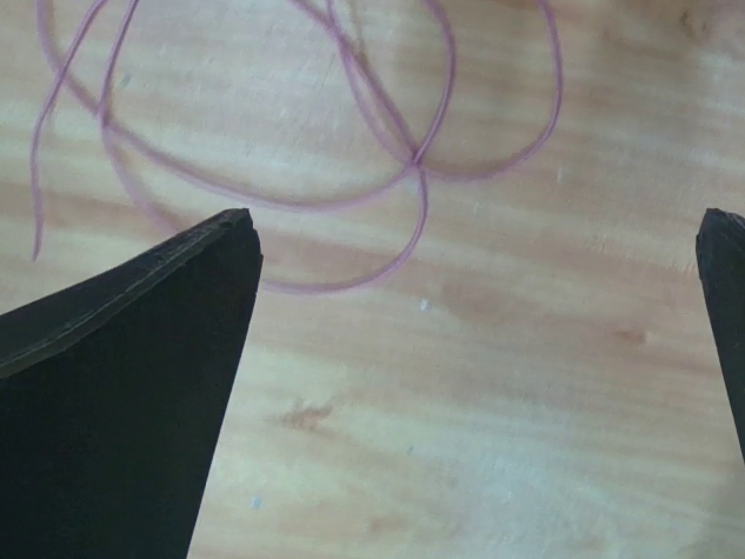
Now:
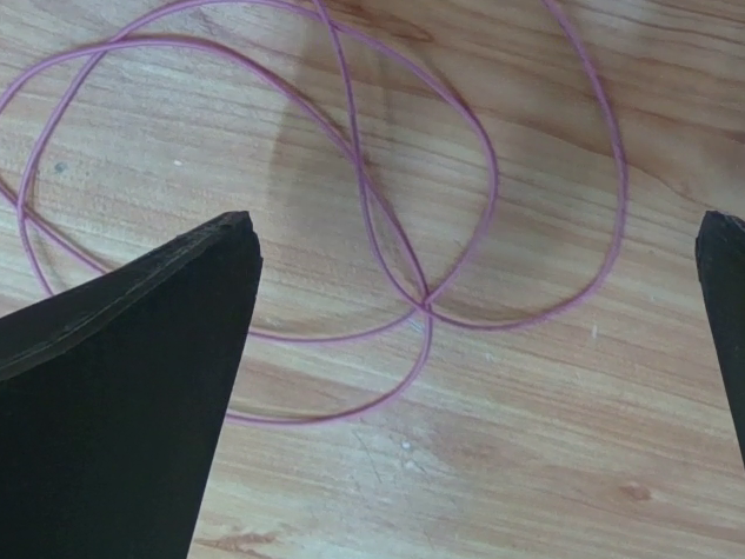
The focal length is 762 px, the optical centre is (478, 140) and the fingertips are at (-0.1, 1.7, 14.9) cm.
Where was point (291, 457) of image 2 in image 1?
[331, 326]
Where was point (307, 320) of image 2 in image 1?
[324, 191]
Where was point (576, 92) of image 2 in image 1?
out of view
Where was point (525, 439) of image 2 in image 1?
[522, 290]
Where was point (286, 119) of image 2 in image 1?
[282, 16]
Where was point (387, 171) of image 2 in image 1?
[366, 49]
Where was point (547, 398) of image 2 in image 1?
[533, 246]
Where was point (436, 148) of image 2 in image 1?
[400, 24]
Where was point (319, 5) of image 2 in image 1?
out of view
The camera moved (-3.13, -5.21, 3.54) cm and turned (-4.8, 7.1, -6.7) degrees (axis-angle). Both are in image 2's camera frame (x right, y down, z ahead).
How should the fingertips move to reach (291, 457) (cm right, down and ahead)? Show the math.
Match in image 1: (331, 326)
Lens distortion: small
Corrected for the turn = (331, 326) rotated by (4.8, -7.1, 6.7) degrees = (216, 241)
Shift in y = 241 - 457 = -216 px
Pixels from centre = 241 - 140 = 101 px
Depth = (focal length · move down - pixels from centre · move ahead) / shift = (762 · (-5.21) - 101 · 3.54) / (-216) = (-3970.02 - 357.54) / (-216) = -4327.56 / (-216) = 20.0 cm
Right of the camera = (x - centre x) · depth / focal length = (291 - 478) · 20.0 / 762 = -4.9 cm
Down from the camera = (y - centre y) · depth / focal length = (457 - 140) · 20.0 / 762 = 8.3 cm
Offset = (right, down, depth) - fingertips = (-4.9, 8.3, 20.0) - (-0.1, 1.7, 14.9) = (-4.8, 6.6, 5.1) cm
Between the fingers? no
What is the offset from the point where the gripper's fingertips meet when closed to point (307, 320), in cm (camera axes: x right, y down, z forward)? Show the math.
Match in image 1: (324, 191)
Lens distortion: small
Corrected for the turn = (324, 191) rotated by (4.8, -7.1, 6.7) degrees = (222, 103)
Shift in y = 103 - 320 = -217 px
Pixels from centre = 103 - 140 = -37 px
Depth = (focal length · move down - pixels from centre · move ahead) / shift = (762 · (-5.21) - (-37) · 3.54) / (-217) = (-3970.02 - (-130.98)) / (-217) = -3839.04 / (-217) = 17.7 cm
Right of the camera = (x - centre x) · depth / focal length = (307 - 478) · 17.7 / 762 = -4.0 cm
Down from the camera = (y - centre y) · depth / focal length = (320 - 140) · 17.7 / 762 = 4.2 cm
Offset = (right, down, depth) - fingertips = (-4.0, 4.2, 17.7) - (-0.1, 1.7, 14.9) = (-3.9, 2.5, 2.8) cm
Between the fingers? no
